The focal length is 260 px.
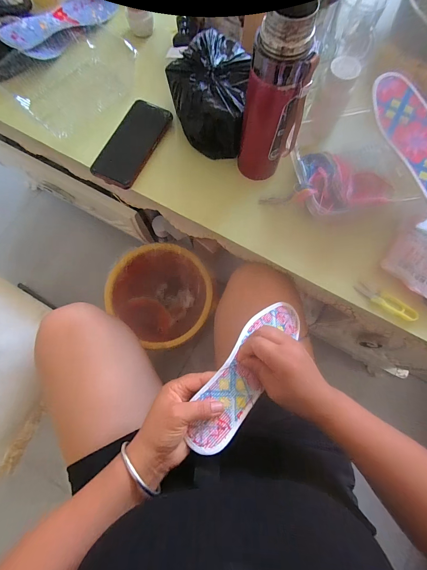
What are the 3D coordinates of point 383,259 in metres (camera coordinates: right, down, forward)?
(0.254, -0.038, 0.393)

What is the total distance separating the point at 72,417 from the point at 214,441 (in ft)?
0.693

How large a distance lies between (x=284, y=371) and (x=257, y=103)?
32.4 cm

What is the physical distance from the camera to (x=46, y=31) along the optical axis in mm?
481

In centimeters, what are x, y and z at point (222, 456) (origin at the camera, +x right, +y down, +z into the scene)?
(1.1, 21.7, 33.2)

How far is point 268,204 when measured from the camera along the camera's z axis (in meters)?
0.428

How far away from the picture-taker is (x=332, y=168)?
1.298 feet

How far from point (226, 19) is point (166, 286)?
1.991 ft

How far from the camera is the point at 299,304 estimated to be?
1.467ft

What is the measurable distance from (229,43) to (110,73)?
238 millimetres

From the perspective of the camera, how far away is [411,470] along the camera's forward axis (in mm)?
275

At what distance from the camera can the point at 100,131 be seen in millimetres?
466

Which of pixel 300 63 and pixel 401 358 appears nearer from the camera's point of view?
pixel 300 63

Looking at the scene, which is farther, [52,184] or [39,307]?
[52,184]

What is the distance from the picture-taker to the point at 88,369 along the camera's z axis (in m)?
0.391

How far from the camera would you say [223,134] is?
426mm

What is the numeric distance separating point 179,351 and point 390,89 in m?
0.752

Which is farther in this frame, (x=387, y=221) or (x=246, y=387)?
(x=387, y=221)

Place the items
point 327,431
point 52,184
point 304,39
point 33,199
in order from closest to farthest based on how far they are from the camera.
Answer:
point 304,39
point 327,431
point 52,184
point 33,199

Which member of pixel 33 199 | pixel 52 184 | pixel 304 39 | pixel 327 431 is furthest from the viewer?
pixel 33 199

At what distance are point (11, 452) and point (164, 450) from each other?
0.418 meters

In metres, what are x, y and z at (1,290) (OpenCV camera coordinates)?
(-0.444, 0.012, 0.550)

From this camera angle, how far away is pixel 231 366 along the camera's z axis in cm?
34.1
